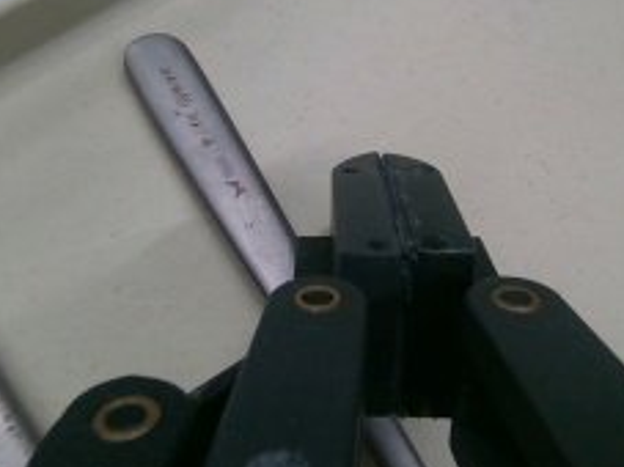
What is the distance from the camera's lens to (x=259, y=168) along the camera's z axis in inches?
4.46

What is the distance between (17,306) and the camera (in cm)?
9.8

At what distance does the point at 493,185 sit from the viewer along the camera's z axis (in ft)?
0.403

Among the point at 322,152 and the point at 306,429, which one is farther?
the point at 322,152

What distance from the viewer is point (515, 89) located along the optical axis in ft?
0.432

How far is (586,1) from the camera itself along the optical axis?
0.145m

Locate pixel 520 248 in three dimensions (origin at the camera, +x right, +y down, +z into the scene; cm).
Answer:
(4.2, 0.3, 11.9)

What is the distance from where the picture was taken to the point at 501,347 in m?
0.064

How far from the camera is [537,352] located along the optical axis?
6.3 cm

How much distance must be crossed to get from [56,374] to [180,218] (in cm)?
3.2

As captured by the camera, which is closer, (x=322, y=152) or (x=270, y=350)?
(x=270, y=350)

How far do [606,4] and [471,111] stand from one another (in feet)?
0.177

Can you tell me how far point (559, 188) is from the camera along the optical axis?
0.413 feet

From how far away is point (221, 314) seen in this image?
10.4 cm

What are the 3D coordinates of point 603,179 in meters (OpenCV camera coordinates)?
(0.064, -0.012, 0.129)

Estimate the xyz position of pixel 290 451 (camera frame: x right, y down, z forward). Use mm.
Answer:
(-2, 18, 51)

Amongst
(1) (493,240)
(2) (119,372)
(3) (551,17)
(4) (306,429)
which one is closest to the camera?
(4) (306,429)

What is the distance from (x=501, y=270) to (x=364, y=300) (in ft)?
0.180

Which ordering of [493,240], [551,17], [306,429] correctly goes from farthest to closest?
[551,17] → [493,240] → [306,429]

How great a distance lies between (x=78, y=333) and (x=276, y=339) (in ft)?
0.155

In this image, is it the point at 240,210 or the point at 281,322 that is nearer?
the point at 281,322

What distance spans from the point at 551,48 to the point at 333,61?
0.178ft

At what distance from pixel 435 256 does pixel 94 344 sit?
0.057m
